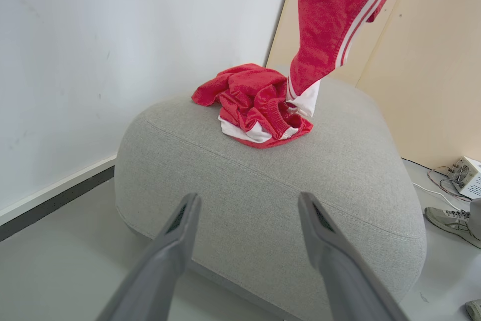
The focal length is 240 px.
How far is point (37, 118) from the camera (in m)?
0.469
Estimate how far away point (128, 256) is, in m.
0.556
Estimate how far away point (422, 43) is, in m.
1.285
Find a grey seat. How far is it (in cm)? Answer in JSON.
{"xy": [179, 158], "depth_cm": 38.9}
